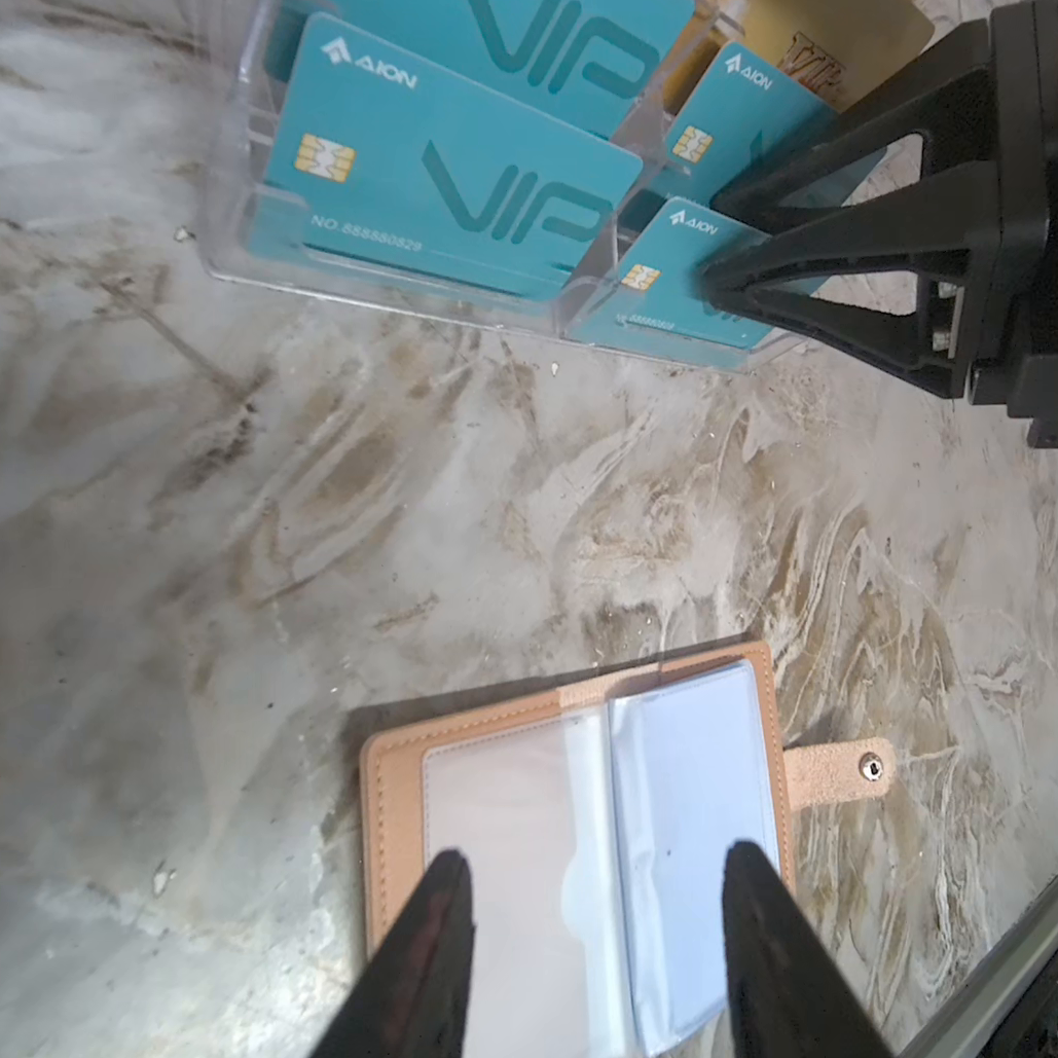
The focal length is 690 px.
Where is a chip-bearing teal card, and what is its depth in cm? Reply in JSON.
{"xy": [441, 180], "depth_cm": 16.5}
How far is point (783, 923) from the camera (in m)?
0.08
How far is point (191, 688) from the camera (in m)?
0.14
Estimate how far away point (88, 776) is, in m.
0.13
